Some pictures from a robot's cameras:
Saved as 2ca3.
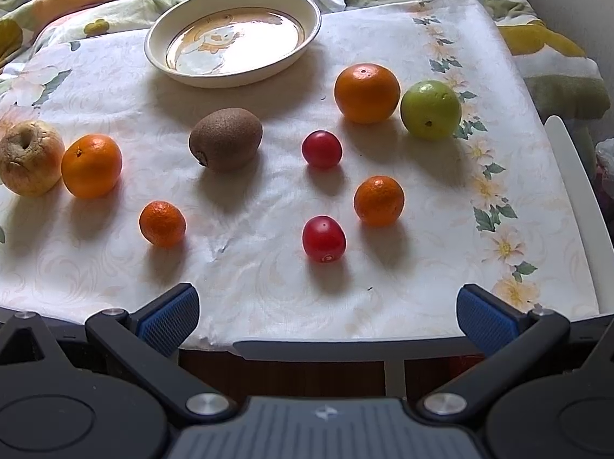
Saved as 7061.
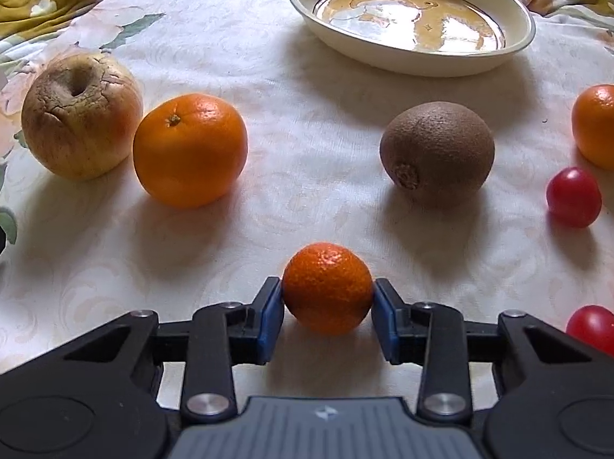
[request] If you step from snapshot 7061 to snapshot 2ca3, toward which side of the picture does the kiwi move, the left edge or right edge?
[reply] Left edge
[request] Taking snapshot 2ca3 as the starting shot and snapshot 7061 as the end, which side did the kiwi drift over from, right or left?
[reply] Left
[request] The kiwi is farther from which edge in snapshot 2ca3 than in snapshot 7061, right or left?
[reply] Right
